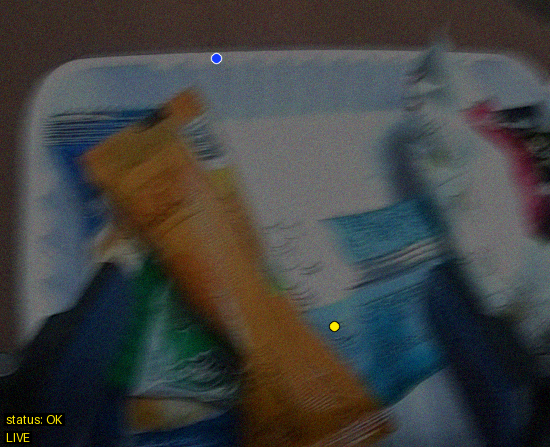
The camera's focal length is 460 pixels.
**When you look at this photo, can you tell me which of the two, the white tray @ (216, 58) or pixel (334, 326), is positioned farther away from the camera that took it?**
It's the white tray @ (216, 58).

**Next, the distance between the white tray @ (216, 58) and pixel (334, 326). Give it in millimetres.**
That's roughly 116 millimeters.

